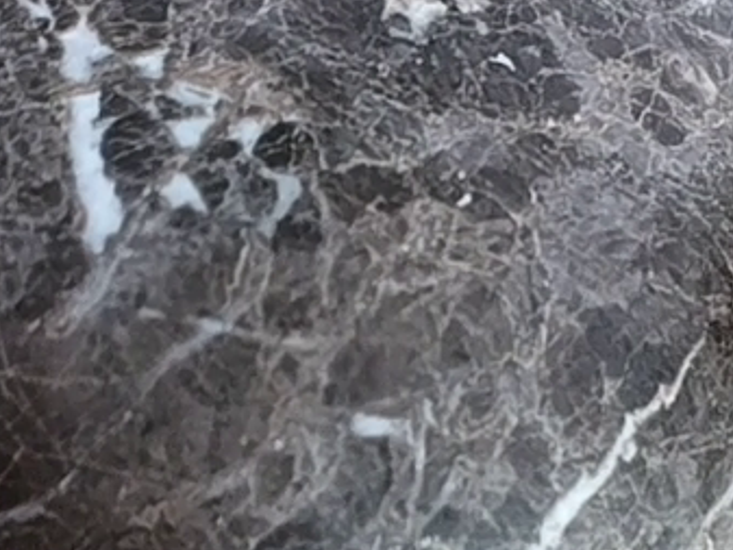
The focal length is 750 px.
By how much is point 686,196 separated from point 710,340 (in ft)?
0.115

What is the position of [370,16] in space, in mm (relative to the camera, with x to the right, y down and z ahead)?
(1, -50, 139)

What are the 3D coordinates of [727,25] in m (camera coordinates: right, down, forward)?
(0.110, -0.077, 0.202)

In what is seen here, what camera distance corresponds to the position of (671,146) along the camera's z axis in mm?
172

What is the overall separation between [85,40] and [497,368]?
91 mm

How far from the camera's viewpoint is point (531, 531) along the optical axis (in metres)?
0.130

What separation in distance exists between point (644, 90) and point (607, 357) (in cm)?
7.0

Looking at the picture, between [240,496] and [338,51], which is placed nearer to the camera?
[240,496]

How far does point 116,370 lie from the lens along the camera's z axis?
0.104 meters

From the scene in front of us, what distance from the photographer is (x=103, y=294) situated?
105 millimetres

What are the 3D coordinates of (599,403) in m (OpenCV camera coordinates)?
(0.047, 0.025, 0.143)

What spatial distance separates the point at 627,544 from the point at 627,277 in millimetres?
56

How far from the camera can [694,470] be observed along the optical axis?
6.01 inches

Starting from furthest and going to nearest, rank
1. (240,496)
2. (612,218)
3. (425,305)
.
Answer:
(612,218) → (425,305) → (240,496)

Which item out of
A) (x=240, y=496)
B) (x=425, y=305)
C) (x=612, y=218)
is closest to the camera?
(x=240, y=496)

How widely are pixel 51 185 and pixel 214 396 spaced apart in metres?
0.040

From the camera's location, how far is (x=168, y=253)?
11.2cm

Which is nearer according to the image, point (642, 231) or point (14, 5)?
point (14, 5)

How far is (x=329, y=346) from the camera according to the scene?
120 mm

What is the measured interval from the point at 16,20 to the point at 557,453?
123 mm

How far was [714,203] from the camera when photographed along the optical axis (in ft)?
0.576

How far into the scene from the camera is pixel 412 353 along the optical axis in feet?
0.415

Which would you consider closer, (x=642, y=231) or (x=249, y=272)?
(x=249, y=272)
